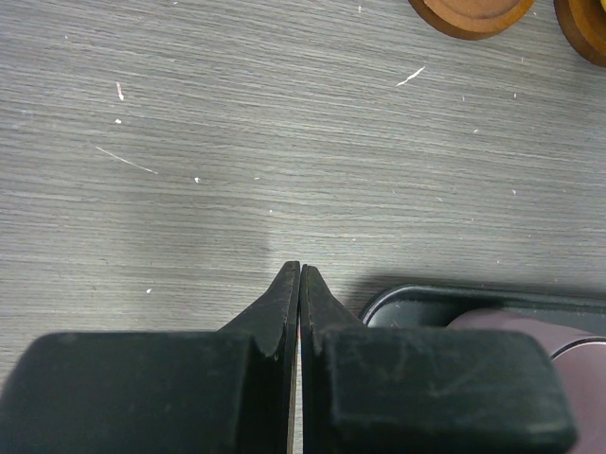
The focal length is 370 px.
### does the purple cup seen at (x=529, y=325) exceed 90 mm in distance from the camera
yes

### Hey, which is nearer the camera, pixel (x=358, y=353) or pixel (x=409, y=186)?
That's pixel (x=358, y=353).

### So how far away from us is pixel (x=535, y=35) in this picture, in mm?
It's about 271 mm away.

